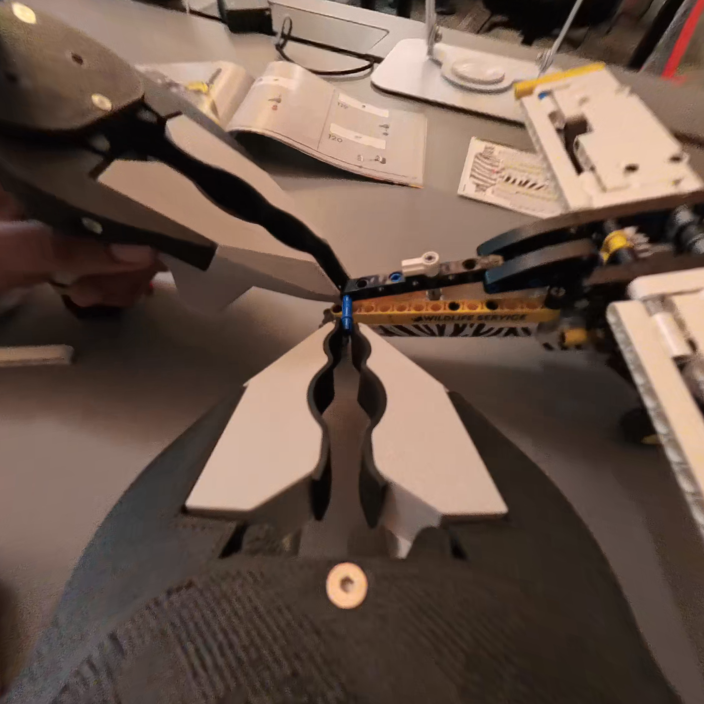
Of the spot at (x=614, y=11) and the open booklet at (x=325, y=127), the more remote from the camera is the spot at (x=614, y=11).
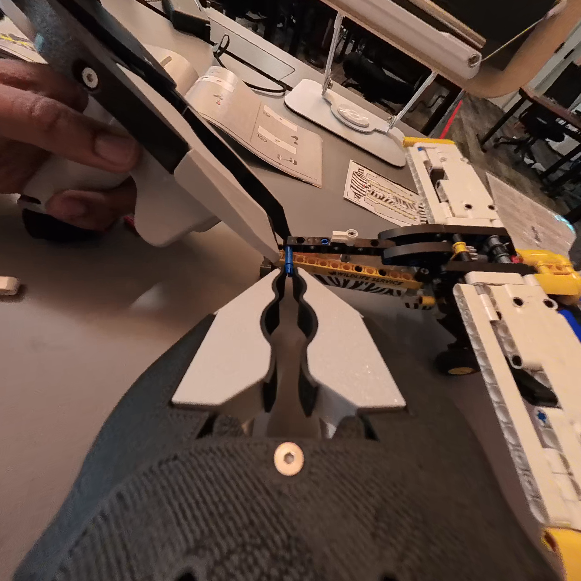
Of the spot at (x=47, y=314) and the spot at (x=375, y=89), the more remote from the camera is the spot at (x=375, y=89).
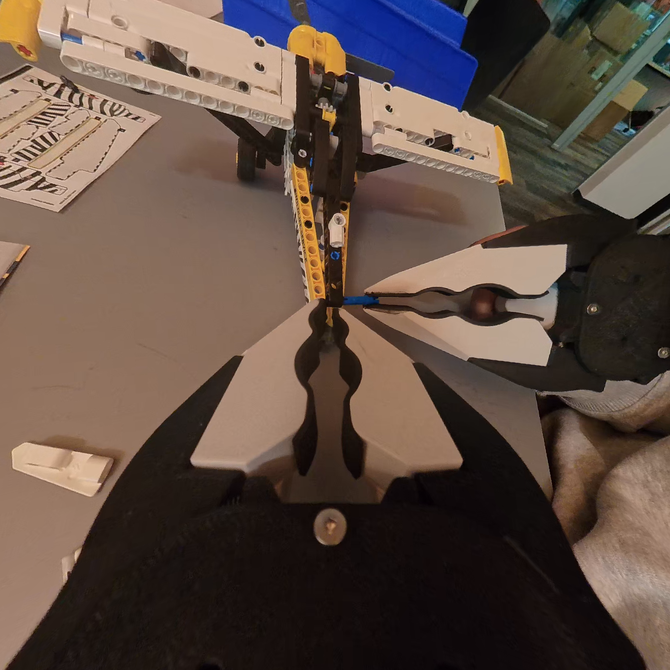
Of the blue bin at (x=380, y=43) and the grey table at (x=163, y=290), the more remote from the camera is the blue bin.
